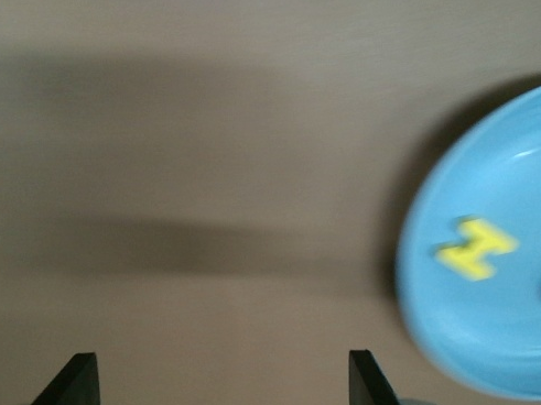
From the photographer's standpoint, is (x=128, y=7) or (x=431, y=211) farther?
(x=431, y=211)

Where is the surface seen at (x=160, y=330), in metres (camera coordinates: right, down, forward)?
(-0.070, 0.081, 0.267)

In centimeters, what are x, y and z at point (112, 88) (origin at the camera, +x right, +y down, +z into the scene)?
(-8.4, -6.1, 22.2)

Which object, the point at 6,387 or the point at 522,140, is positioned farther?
the point at 6,387

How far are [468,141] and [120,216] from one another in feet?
0.628

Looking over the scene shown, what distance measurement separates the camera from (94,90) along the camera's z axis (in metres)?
0.222

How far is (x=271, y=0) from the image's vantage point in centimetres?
21.5

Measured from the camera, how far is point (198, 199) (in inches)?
9.58

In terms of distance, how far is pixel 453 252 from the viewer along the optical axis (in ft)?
0.826

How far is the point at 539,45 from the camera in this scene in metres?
0.231

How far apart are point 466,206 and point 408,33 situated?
4.04 inches

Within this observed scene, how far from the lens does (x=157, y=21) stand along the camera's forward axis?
214 millimetres

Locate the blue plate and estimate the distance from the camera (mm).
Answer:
(493, 321), 273 mm

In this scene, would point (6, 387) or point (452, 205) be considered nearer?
point (452, 205)

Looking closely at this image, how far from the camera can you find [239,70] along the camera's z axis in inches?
8.83

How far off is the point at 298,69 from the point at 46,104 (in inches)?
5.33

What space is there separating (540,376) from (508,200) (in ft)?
0.388

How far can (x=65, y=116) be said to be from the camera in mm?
225
